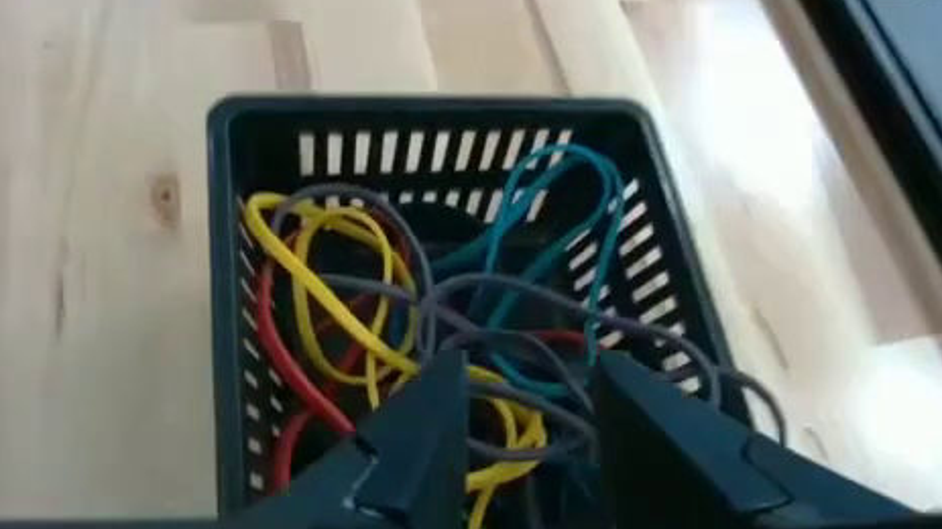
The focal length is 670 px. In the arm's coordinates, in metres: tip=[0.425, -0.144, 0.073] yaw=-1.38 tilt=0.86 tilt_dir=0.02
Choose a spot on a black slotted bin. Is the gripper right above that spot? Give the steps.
Black slotted bin: at (430, 151)
Spot straight below the gripper: (497, 439)
Gap right in the image ≈ -0.017 m
Gap up in the image ≈ 0.074 m
Image right, in the arm's axes = (cos(yaw), sin(yaw)) = (cos(-1.38), sin(-1.38)) = (0.190, -0.982)
Image up, in the arm's axes = (-sin(yaw), cos(yaw)) = (0.982, 0.190)
Move = gap right * image right + gap up * image up = -0.017 * (0.190, -0.982) + 0.074 * (0.982, 0.190) = (0.069, 0.031) m
Goal = tip + move = (0.425, -0.144) + (0.069, 0.031) = (0.494, -0.113) m
Length of the move = sqrt(0.069^2 + 0.031^2) = 0.076 m
Lined up (within 0.02 m)? 0.076 >= 0.02, so no
